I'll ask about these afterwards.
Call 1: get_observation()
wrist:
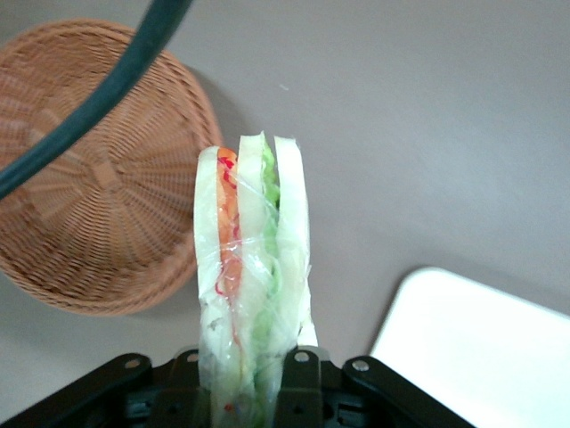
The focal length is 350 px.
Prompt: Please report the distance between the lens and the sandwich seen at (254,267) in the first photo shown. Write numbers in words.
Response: Thirteen centimetres

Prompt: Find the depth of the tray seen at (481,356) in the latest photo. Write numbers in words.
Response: Thirty-six centimetres

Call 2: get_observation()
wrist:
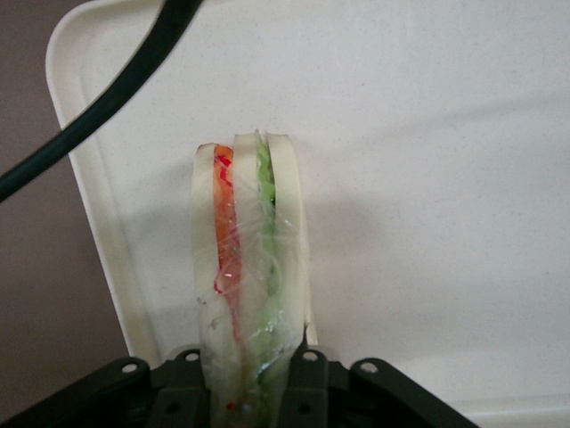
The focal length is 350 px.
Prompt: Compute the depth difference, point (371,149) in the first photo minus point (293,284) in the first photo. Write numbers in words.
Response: Twenty-three centimetres

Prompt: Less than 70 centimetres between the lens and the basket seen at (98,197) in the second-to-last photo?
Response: Yes

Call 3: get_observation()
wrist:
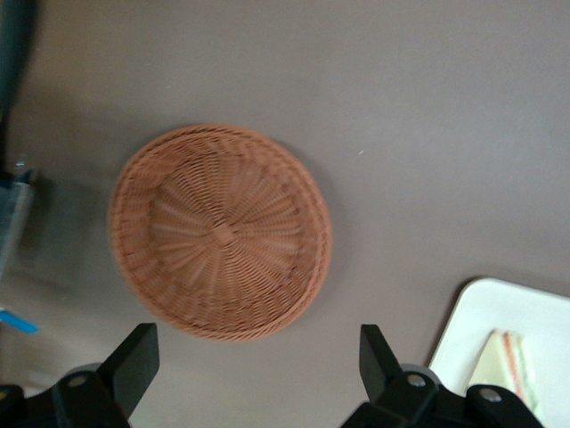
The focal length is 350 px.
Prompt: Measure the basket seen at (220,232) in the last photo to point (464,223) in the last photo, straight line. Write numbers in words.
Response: Thirty-three centimetres

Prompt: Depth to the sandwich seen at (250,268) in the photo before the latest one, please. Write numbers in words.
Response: Twelve centimetres

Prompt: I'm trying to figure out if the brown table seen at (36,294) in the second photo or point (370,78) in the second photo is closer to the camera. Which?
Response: Point (370,78) in the second photo

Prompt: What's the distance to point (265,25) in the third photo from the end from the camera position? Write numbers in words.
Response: Thirty-five centimetres

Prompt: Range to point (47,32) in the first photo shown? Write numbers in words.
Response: Thirty-three centimetres

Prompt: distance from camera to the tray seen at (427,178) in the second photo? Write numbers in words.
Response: Eighteen centimetres

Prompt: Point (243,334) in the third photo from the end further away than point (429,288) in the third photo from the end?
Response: No

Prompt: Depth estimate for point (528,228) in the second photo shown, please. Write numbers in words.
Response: Eighteen centimetres

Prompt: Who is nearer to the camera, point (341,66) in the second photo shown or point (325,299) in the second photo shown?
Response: Point (341,66) in the second photo shown

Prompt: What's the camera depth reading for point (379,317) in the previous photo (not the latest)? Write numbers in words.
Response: Twenty centimetres

